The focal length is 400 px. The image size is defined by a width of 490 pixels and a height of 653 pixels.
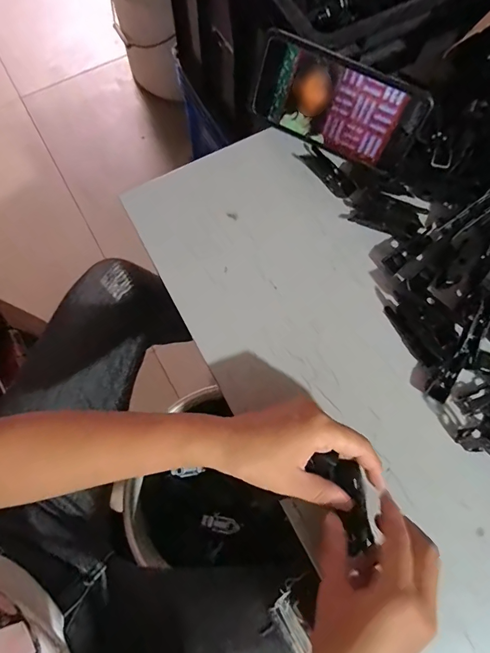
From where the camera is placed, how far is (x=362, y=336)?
375 millimetres

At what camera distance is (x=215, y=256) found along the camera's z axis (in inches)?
15.25

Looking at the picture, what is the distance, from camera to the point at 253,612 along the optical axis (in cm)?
42.1

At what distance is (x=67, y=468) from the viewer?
0.290 m

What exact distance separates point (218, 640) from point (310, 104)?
55.2 centimetres

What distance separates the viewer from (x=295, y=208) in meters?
0.410

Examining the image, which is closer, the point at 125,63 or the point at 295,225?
the point at 295,225

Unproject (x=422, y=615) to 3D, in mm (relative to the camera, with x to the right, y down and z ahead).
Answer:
(108, 176, 241)

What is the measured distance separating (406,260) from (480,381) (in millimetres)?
133

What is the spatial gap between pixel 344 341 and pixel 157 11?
3.057 ft

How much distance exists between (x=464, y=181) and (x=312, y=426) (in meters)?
0.288

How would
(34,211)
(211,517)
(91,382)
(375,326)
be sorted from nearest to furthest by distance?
(375,326), (91,382), (211,517), (34,211)

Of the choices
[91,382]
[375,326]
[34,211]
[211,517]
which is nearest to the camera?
[375,326]

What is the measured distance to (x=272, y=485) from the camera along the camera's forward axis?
28.8 cm

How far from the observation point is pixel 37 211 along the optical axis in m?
1.101

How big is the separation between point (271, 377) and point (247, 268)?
0.360 ft

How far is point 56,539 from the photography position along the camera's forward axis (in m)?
0.420

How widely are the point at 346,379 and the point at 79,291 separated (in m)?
0.341

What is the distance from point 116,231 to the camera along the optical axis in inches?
46.04

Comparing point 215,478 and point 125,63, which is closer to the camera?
point 215,478

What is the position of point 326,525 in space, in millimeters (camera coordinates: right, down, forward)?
(61, 149, 296)

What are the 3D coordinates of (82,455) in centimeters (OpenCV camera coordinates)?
(-11.8, 9.5, 29.0)

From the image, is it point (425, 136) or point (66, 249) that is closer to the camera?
point (425, 136)
